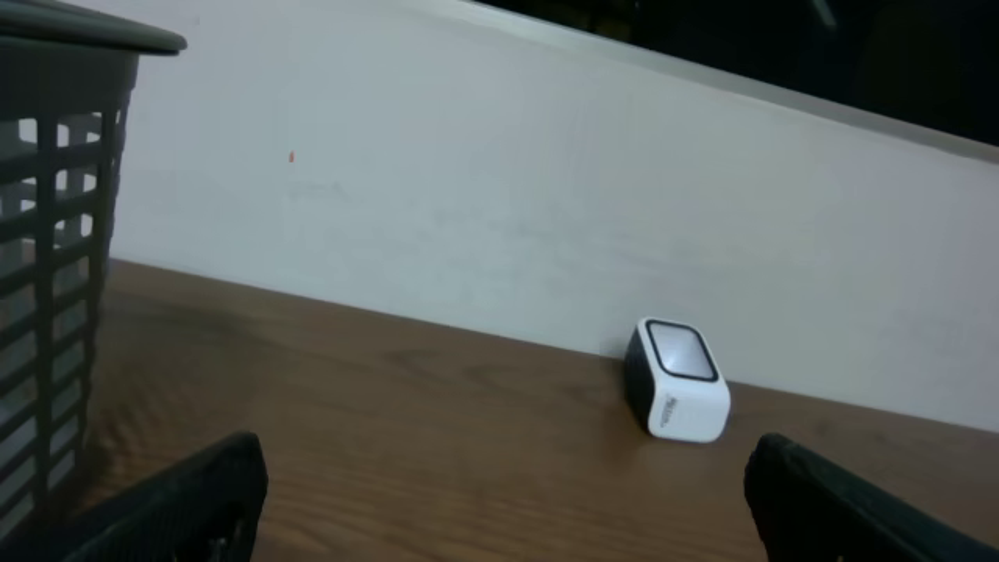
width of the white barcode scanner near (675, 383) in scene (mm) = 108
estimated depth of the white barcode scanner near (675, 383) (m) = 0.515
